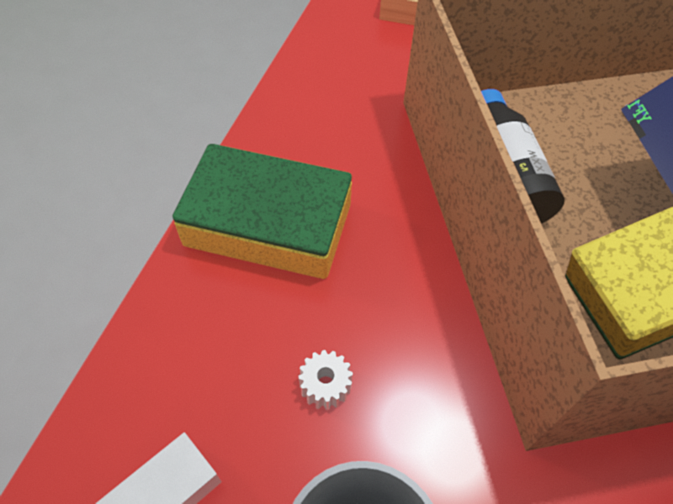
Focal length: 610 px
How far into the scene is the gear near (323, 370), counting from the camera, in mm?
Answer: Around 384 mm.
Tell me the distance from the viewpoint to the sponge near (264, 210). [mm]
Answer: Around 419 mm.
What's farther from the viewpoint: the spot at pixel (624, 265) or the spot at pixel (646, 86)?
Answer: The spot at pixel (646, 86).
Let me know the depth of the spot at pixel (661, 32). [mm]
Answer: Around 510 mm.
